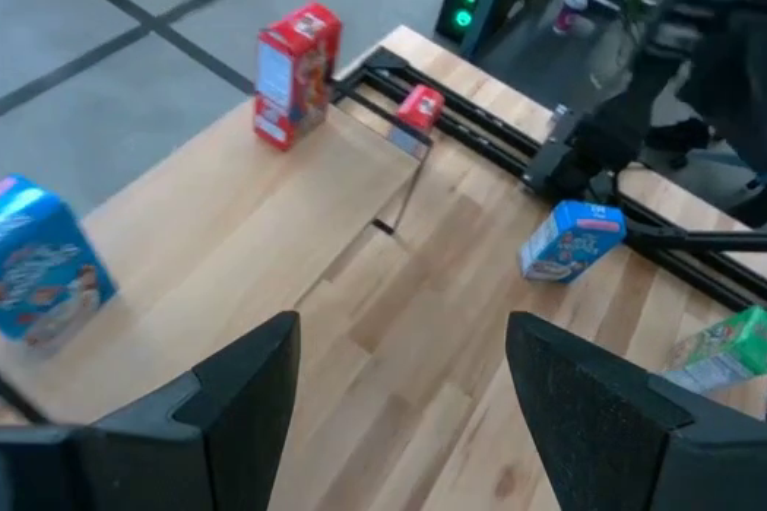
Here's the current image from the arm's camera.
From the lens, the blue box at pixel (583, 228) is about 21.8 inches away.
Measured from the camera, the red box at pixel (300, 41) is 15.8 inches away.
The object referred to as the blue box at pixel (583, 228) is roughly 5.4 inches long.
